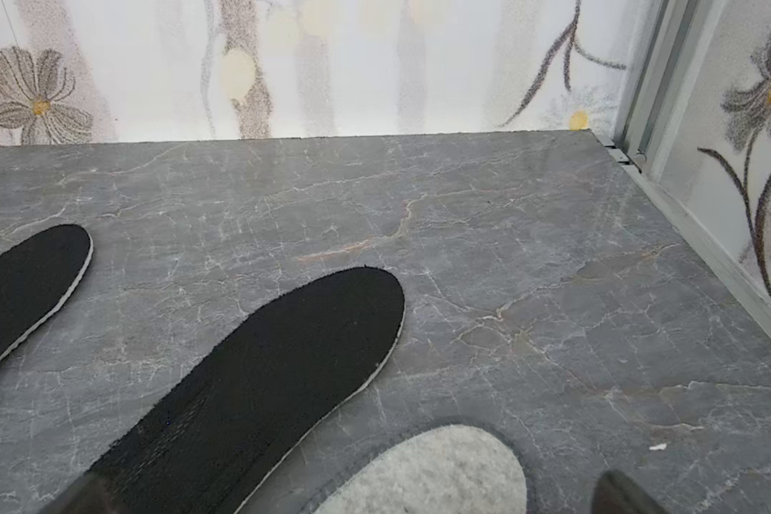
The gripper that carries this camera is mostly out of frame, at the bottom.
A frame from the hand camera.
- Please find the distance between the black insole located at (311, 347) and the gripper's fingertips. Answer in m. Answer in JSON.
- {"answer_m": 0.168}
